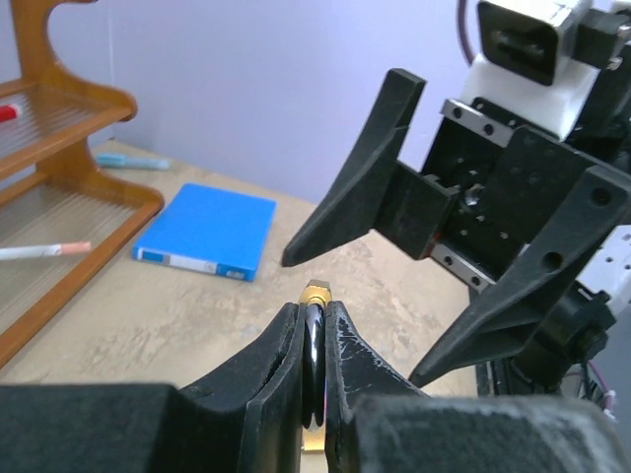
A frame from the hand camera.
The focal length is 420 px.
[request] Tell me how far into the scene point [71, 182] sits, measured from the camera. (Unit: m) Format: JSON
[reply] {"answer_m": 0.649}
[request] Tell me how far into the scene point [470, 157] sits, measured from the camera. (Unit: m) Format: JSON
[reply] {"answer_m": 0.230}
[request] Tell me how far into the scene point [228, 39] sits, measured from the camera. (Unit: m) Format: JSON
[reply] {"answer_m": 0.704}
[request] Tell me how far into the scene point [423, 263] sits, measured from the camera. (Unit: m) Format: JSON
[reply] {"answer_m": 0.704}
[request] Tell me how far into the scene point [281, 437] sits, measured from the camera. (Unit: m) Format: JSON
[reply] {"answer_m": 0.066}
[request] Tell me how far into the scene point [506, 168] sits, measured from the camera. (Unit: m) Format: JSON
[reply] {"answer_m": 0.205}
